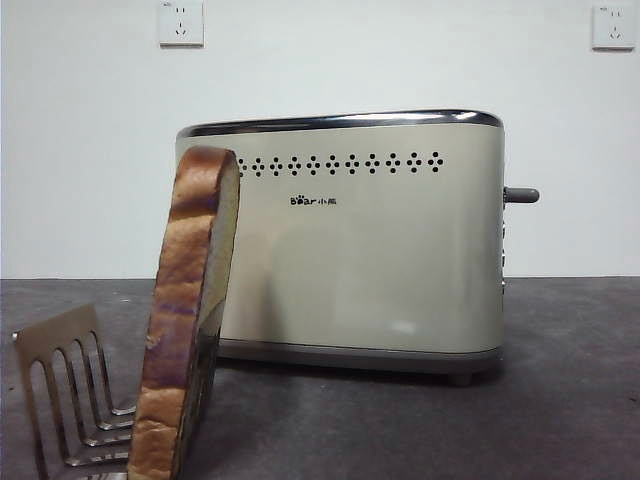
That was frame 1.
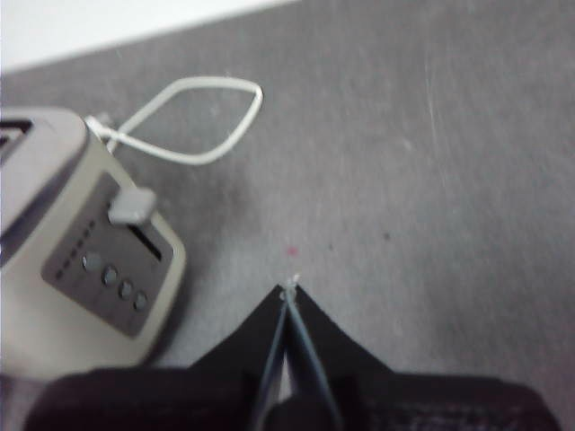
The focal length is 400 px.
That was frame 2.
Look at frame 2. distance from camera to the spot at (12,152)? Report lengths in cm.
about 25.5 cm
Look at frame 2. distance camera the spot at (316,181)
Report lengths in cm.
about 43.1 cm
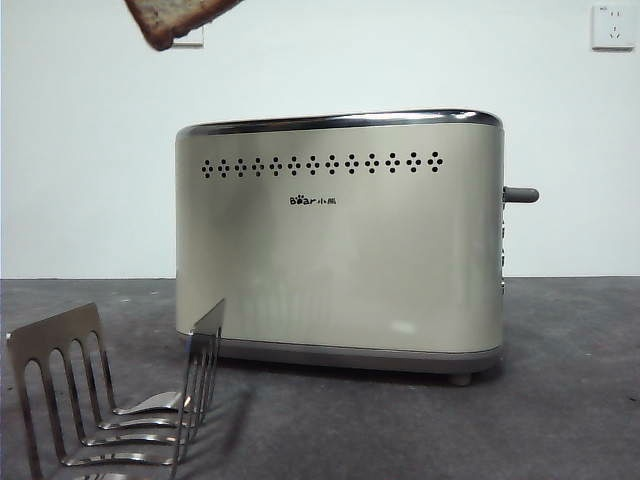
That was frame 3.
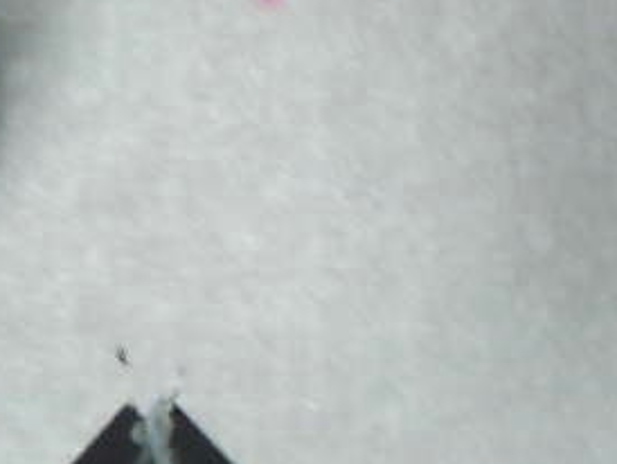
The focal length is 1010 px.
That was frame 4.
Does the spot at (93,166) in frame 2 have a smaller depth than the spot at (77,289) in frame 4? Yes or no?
yes
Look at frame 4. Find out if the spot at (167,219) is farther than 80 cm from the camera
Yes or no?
no
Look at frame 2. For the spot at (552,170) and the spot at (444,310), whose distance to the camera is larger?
the spot at (552,170)
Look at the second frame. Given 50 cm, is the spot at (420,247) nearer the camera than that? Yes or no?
yes
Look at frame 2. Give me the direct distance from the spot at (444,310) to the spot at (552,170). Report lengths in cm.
about 17.6 cm
